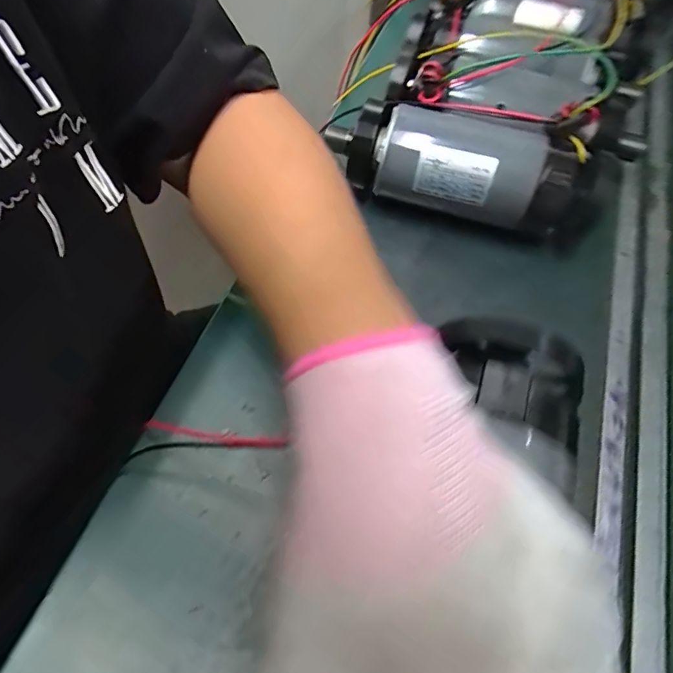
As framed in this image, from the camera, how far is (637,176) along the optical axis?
48.8cm

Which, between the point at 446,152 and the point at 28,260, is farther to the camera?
the point at 446,152

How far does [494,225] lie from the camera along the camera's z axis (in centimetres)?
43.0

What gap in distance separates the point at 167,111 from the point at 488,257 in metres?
0.297

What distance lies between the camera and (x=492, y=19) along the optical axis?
1.712ft

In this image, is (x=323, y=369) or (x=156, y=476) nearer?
(x=323, y=369)

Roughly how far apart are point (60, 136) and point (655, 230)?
49.0 cm

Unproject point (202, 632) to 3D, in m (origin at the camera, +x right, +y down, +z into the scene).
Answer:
(-0.077, 0.168, 0.279)

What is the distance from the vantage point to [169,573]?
0.293m

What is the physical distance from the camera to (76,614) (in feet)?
0.911

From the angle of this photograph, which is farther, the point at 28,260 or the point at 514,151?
the point at 514,151

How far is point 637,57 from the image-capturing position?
558 mm

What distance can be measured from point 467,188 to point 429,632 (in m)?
0.341

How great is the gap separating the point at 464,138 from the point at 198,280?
0.989 feet

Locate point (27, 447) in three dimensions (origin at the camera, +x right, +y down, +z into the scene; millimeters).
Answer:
(-163, 58, 248)

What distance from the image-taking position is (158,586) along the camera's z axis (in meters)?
0.289

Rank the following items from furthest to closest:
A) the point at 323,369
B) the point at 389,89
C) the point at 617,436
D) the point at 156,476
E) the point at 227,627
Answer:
the point at 389,89 → the point at 617,436 → the point at 156,476 → the point at 227,627 → the point at 323,369

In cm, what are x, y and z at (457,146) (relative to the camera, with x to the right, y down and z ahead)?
(9.9, -15.6, 39.8)

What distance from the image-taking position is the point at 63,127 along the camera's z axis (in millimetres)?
217

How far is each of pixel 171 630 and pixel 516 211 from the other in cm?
39.9

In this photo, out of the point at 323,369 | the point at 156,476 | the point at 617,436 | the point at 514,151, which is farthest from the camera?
the point at 514,151

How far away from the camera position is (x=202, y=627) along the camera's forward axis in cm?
28.0

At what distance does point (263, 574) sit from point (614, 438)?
0.258 m
